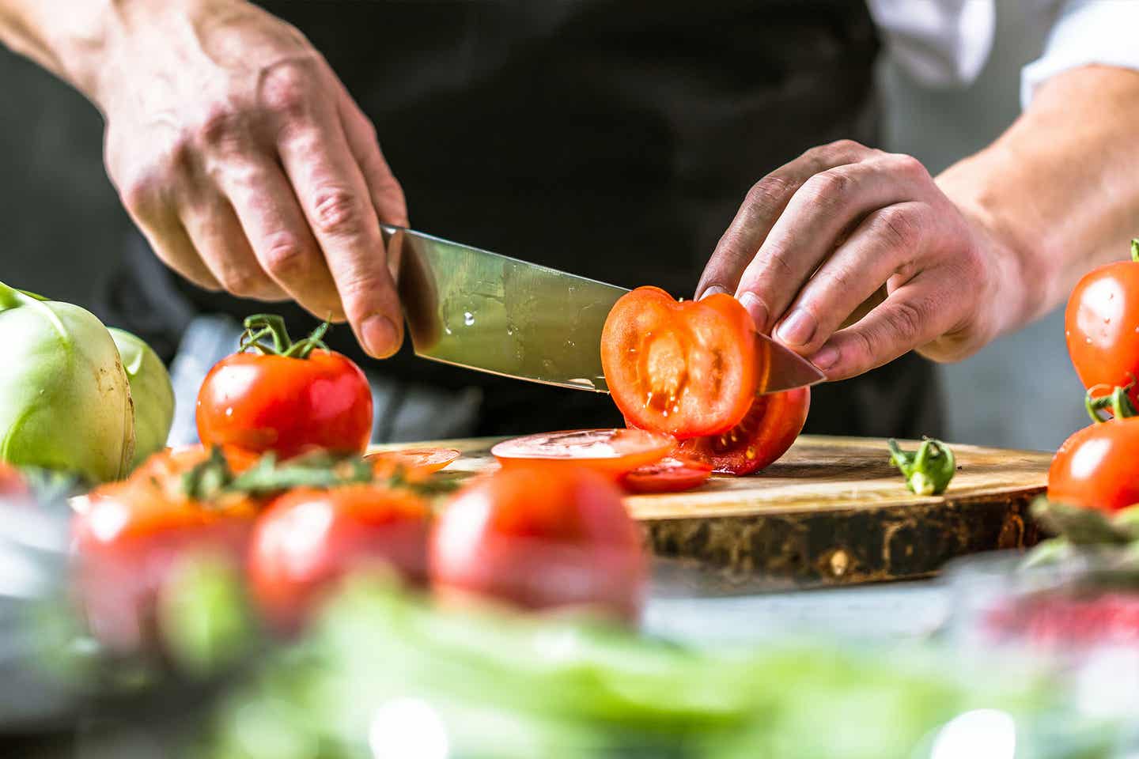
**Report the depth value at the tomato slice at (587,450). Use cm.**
It's about 74.0cm away.

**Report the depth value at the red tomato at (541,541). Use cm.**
It's about 50.6cm away.

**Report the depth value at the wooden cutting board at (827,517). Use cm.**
It's about 67.0cm away.

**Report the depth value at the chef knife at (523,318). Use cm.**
It's about 84.4cm away.

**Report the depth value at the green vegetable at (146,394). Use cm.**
It's about 83.7cm away.

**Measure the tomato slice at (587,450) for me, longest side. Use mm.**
I'd put the tomato slice at (587,450) at 79mm.

